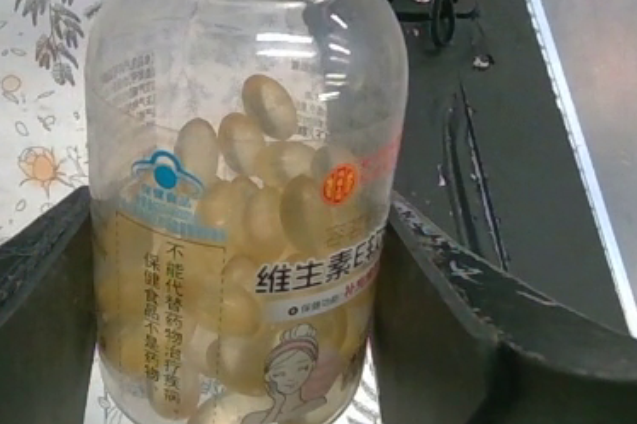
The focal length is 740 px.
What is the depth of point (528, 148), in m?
0.40
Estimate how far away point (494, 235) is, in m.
0.38
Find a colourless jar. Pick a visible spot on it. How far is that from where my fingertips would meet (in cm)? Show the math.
Where the fingertips would meet: at (234, 205), depth ≈ 14.9 cm
Colourless jar: at (244, 46), depth ≈ 9.4 cm
Forward = object depth − fingertip depth = 9.4 − 14.9 = -5.5 cm
Right of the fingertips ≈ 0.2 cm
Down from the fingertips ≈ -2.7 cm
Distance = √(forward² + right² + down²) = √((-5.5)² + 0.2² + (-2.7)²) = 6.1 cm
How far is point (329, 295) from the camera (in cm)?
11.0
